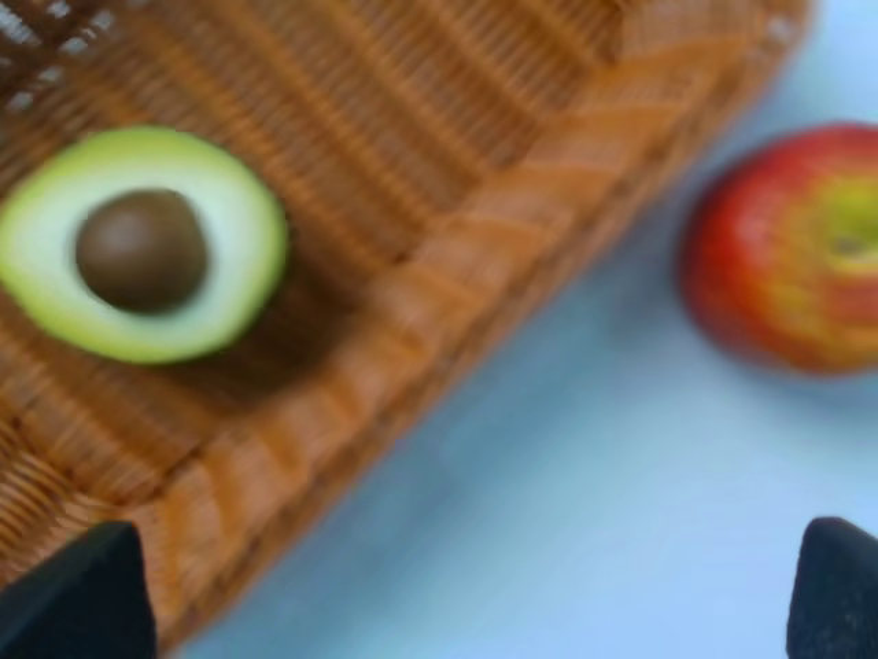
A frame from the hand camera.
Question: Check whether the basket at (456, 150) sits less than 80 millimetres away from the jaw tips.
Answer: no

